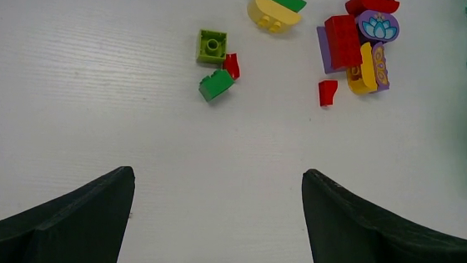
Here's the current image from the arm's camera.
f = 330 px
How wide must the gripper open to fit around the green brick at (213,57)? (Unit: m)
I'd say 0.03m.

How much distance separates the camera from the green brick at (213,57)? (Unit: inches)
The camera is 14in from the green brick at (213,57).

